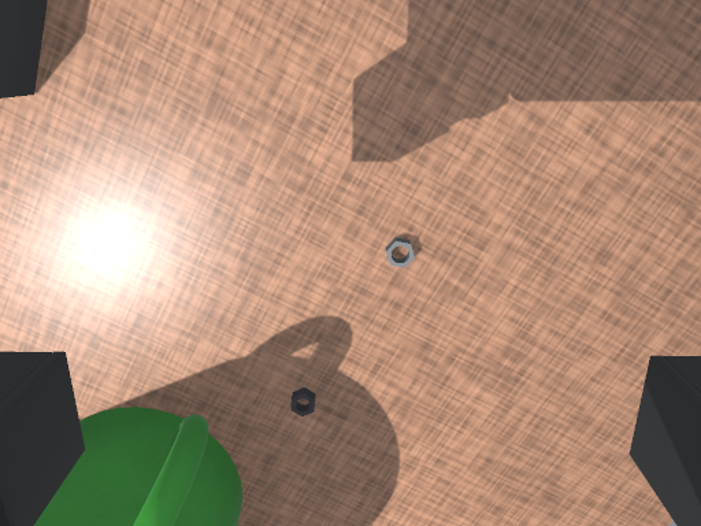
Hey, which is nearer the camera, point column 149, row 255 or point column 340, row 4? Point column 340, row 4
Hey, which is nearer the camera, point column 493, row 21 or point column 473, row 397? Point column 493, row 21
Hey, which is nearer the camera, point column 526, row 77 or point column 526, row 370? Point column 526, row 77
